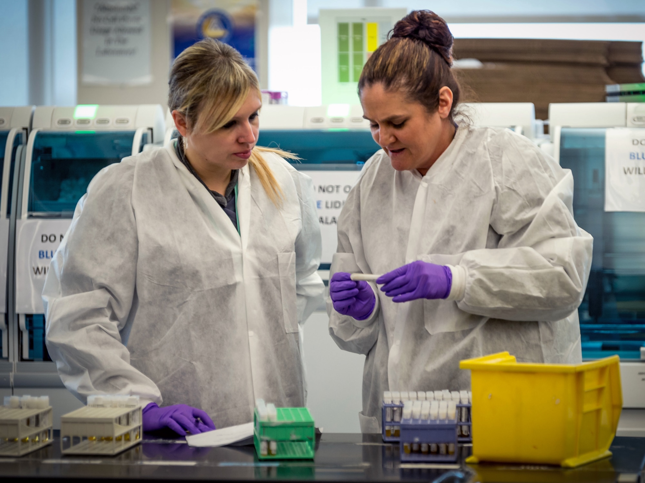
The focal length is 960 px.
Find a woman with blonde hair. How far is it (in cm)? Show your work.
Pixel: (191, 264)
Endpoints: (155, 429), (233, 49)
Size in the image = sqrt((233 - 155)**2 + (429 - 49)**2) = 388 px
Real size ~ 75.9 cm
Depth = focal length * real size / size in the image = 960 * 75.9 / 388 = 187.8 cm
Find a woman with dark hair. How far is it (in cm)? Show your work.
Pixel: (451, 232)
Endpoints: (421, 10), (467, 387)
Size in the image = sqrt((467 - 421)**2 + (387 - 10)**2) = 380 px
Real size ~ 70.8 cm
Depth = focal length * real size / size in the image = 960 * 70.8 / 380 = 178.9 cm
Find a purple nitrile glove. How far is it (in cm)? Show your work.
Pixel: (416, 282)
Endpoints: (376, 282), (451, 279)
Size in the image = sqrt((451 - 376)**2 + (282 - 279)**2) = 75 px
Real size ~ 13.3 cm
Depth = focal length * real size / size in the image = 960 * 13.3 / 75 = 170.2 cm
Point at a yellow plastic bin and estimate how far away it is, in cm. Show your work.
Pixel: (543, 410)
Endpoints: (472, 409), (619, 410)
Size in the image = sqrt((619 - 472)**2 + (410 - 409)**2) = 147 px
Real size ~ 22.7 cm
Depth = focal length * real size / size in the image = 960 * 22.7 / 147 = 148.2 cm
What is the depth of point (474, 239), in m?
1.789
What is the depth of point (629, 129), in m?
2.563
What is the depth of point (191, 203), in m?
1.922
